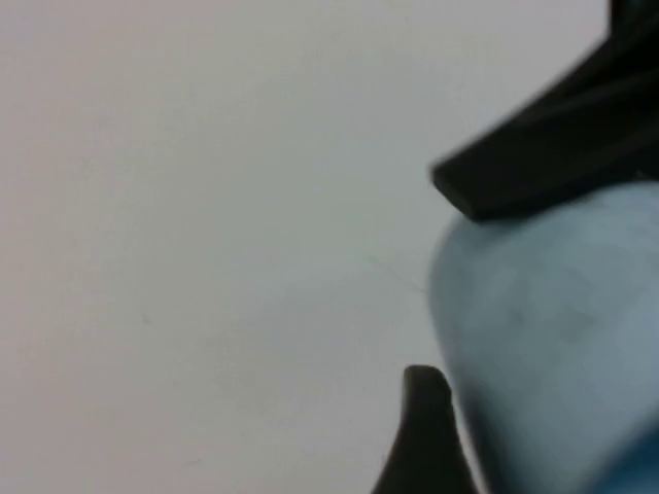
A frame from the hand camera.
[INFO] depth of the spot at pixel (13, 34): 39 centimetres
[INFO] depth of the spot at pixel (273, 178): 48 centimetres
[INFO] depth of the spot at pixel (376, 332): 54 centimetres
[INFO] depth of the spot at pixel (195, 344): 46 centimetres
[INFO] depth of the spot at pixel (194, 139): 45 centimetres
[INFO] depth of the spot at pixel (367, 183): 52 centimetres
